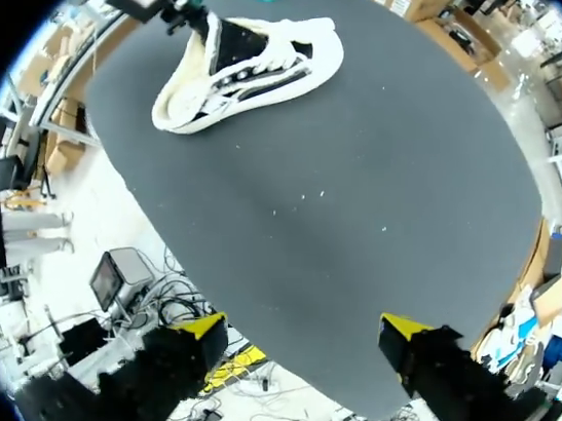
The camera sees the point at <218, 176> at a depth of 29cm.
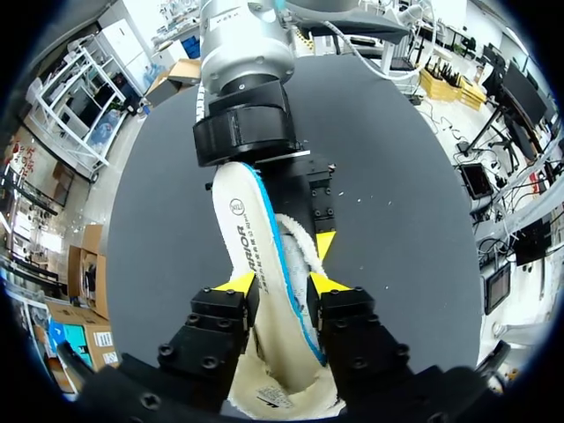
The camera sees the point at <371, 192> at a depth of 22cm.
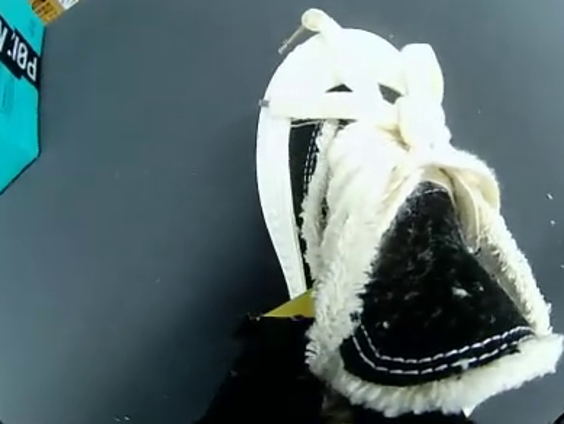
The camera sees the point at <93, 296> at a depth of 21cm.
